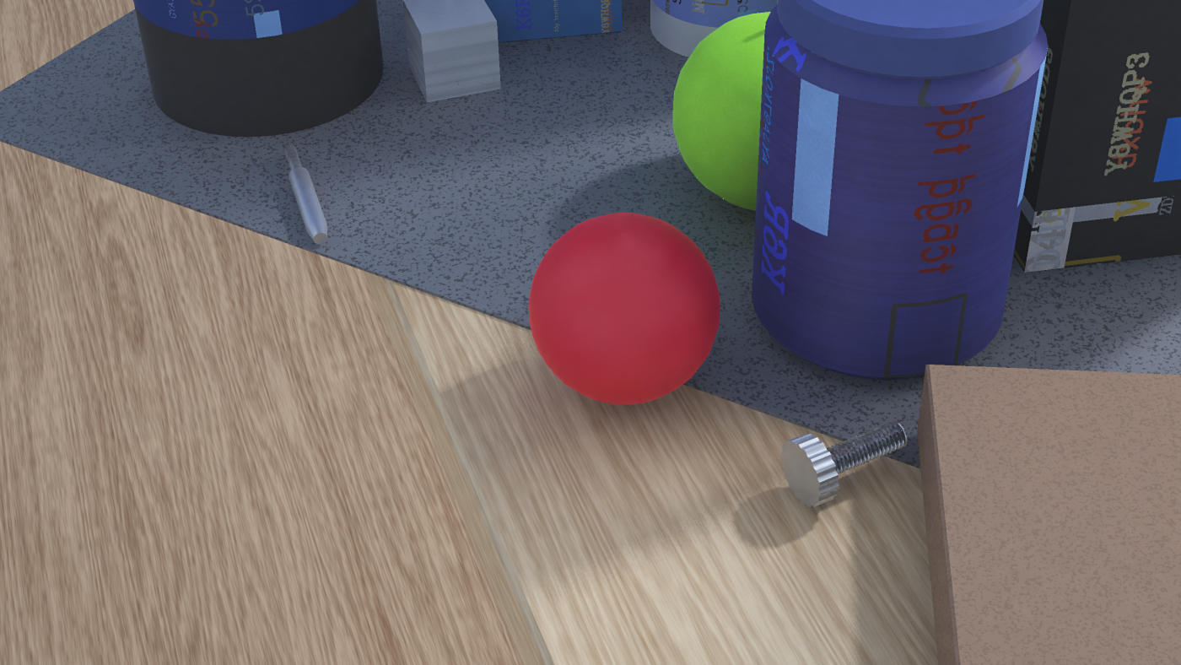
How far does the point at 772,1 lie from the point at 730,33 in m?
0.100

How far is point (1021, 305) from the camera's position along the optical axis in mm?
536

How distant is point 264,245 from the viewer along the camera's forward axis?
2.186 meters

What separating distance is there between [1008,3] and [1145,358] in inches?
5.14

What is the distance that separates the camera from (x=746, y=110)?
21.16 inches

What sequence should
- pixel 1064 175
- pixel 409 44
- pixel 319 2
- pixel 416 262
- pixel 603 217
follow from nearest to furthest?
pixel 603 217 → pixel 1064 175 → pixel 416 262 → pixel 319 2 → pixel 409 44

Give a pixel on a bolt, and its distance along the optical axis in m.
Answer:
(825, 465), 0.456 m

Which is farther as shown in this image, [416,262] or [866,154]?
[416,262]

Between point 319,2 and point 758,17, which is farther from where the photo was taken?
point 319,2

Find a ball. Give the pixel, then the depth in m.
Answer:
(624, 308), 0.465 m

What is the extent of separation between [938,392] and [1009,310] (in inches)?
3.24

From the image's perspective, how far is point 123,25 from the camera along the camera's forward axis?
0.690 metres

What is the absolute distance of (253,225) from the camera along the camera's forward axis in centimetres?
57.8

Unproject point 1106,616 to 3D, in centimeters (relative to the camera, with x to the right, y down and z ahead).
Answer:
(12.1, 6.6, 40.0)

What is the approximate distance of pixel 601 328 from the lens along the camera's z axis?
467 millimetres

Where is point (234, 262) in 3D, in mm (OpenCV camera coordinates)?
(-449, -89, 2159)

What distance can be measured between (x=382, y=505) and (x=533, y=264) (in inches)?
50.61

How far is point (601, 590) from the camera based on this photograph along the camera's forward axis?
446mm

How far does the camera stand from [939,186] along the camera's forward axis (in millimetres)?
459
